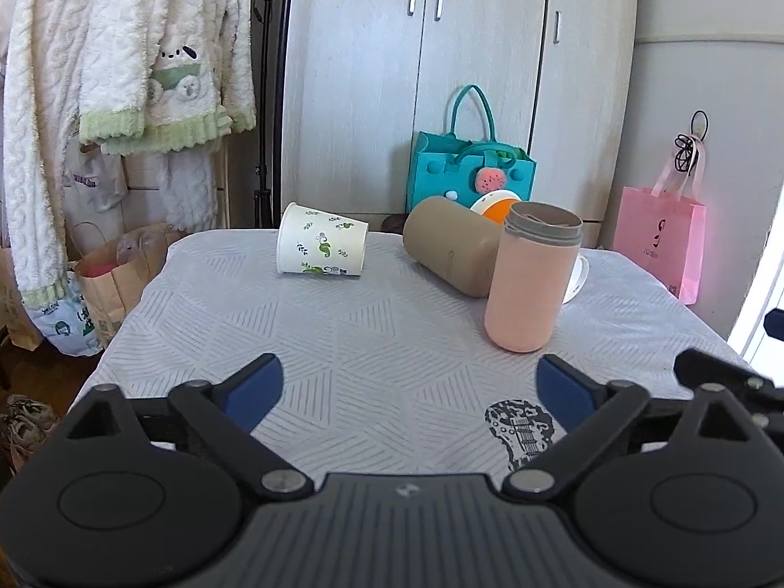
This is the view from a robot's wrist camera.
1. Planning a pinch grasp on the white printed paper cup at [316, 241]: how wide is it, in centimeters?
8.1 centimeters
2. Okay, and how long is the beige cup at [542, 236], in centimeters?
11.9 centimeters
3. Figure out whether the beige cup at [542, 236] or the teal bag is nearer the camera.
The beige cup
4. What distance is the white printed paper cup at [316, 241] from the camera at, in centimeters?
38.0 centimeters
